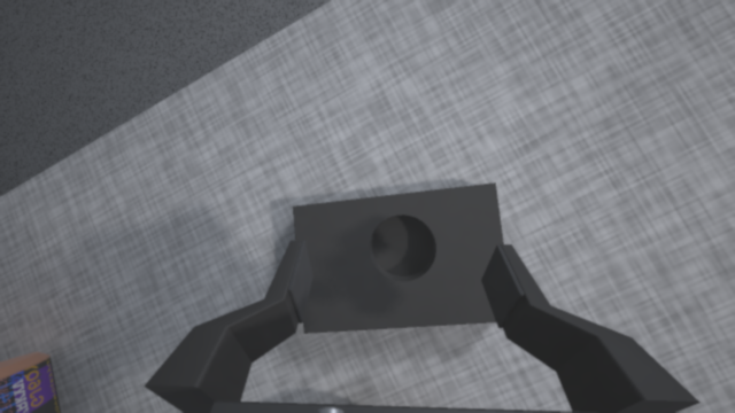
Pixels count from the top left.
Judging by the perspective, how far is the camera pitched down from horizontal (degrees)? 83
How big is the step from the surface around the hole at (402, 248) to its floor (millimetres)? 12
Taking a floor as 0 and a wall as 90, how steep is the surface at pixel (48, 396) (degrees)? 53
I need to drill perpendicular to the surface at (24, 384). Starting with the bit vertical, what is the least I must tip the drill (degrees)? 76
